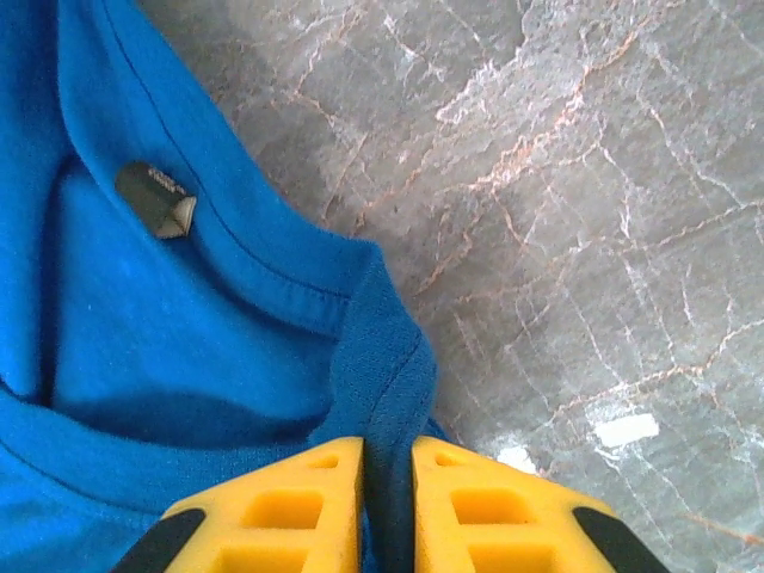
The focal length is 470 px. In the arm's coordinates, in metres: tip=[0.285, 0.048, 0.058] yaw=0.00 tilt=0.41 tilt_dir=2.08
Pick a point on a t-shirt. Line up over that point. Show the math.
T-shirt: at (171, 367)
Where the gripper would land: (388, 458)
Offset right in the image: about -0.074 m
Offset up in the image: about 0.005 m
Image right, in the arm's axes = (cos(yaw), sin(yaw)) = (cos(0.00), sin(0.00)) = (1.000, 0.000)
Image up, in the arm's axes = (-sin(yaw), cos(yaw)) = (0.000, 1.000)
Move = offset right * image right + offset up * image up = -0.074 * (1.000, 0.000) + 0.005 * (0.000, 1.000) = (-0.074, 0.005) m
Target = tip + move = (0.285, 0.048) + (-0.074, 0.005) = (0.211, 0.053) m
Distance to move = sqrt((-0.074)^2 + 0.005^2) = 0.074 m
Lined up before moving (within 0.02 m)? 0.074 >= 0.02, so no
